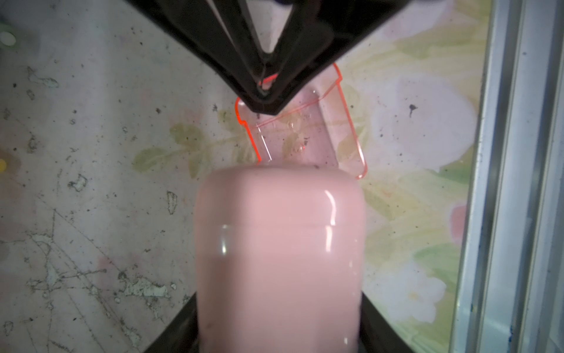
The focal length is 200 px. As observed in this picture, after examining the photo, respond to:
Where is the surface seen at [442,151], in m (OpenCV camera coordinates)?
(0.111, -0.013, 0.134)

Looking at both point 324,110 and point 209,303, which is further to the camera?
point 324,110

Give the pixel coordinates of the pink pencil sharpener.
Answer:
(279,244)

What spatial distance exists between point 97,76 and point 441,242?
0.838ft

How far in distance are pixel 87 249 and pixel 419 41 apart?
261mm

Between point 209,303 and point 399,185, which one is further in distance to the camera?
point 399,185

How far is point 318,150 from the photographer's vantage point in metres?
0.13

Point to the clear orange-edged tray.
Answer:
(305, 134)

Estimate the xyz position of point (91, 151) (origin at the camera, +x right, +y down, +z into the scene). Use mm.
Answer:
(-126, -12, 133)

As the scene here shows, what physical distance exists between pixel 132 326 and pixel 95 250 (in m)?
0.06

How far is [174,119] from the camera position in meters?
0.13

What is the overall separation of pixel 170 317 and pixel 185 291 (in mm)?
22

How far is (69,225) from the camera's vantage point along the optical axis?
0.446ft

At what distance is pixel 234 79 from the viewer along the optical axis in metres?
0.08

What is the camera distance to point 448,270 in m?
0.14

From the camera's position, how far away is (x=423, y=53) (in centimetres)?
13.0

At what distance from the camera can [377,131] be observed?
0.436 ft

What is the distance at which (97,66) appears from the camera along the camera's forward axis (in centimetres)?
12.9
